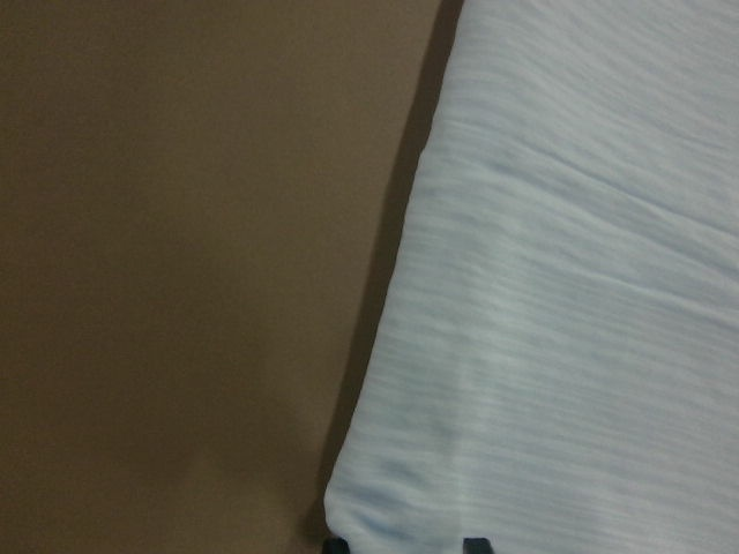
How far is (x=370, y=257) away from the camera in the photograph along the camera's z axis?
0.169m

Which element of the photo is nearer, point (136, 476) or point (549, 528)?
point (136, 476)

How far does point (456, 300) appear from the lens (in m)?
0.167

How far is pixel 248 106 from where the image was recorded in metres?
0.162

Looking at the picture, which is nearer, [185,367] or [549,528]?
[185,367]

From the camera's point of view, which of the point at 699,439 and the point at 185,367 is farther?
the point at 699,439

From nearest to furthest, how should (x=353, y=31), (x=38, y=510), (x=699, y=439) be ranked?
(x=38, y=510) < (x=353, y=31) < (x=699, y=439)

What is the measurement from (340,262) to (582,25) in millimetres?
113

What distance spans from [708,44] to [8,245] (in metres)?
0.236

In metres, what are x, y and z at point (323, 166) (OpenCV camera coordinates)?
(-0.014, -0.035, 0.166)

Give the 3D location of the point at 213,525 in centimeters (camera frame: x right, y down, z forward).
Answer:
(-4.6, 7.2, 15.6)

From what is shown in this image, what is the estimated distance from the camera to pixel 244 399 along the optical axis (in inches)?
6.27

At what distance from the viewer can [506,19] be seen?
0.171 meters

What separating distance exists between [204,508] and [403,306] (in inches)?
3.26

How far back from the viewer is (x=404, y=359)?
164mm

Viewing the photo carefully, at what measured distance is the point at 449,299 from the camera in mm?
167

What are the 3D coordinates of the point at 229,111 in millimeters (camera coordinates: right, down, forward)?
(-42, -51, 161)

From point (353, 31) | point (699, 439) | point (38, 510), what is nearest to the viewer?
point (38, 510)

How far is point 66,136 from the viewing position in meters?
0.152

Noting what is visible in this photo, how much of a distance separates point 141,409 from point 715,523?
0.199 metres

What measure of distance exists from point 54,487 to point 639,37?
23.1 cm

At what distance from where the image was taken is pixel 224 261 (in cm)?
15.9

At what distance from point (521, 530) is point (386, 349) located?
2.98 inches
